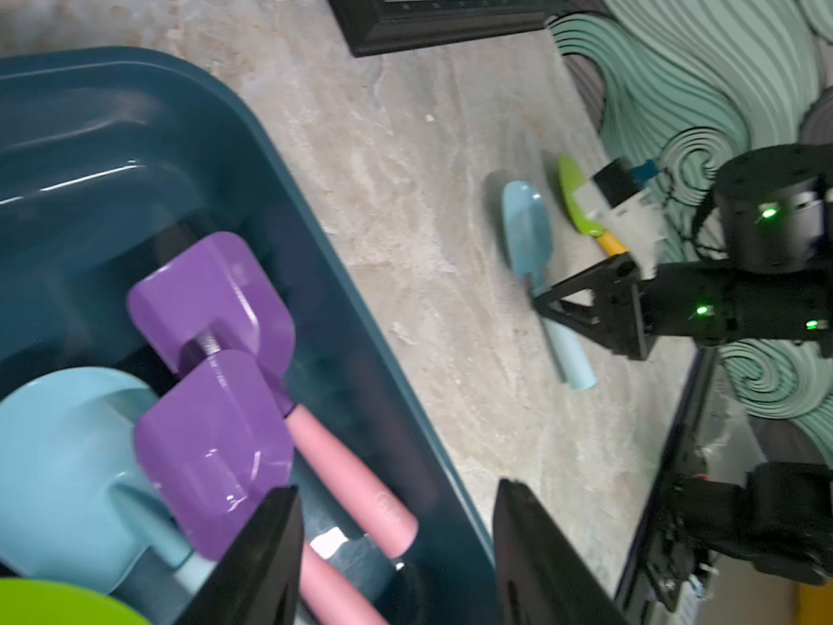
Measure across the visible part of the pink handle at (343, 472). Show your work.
Physical size ≈ 10.0 cm
Endpoints: (290, 413), (409, 546)
Apparent size = √((409 − 290)² + (546 − 413)²) = 178 px
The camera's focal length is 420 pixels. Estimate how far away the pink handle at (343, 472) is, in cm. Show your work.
Depth = focal length × physical size / apparent size = 420 × 10.0 / 178 = 23.6 cm
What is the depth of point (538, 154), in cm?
48.4
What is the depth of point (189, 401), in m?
0.196
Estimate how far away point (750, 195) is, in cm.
26.6
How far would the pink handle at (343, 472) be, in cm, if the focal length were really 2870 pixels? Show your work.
Depth = focal length × physical size / apparent size = 2870 × 10.0 / 178 = 161.2 cm
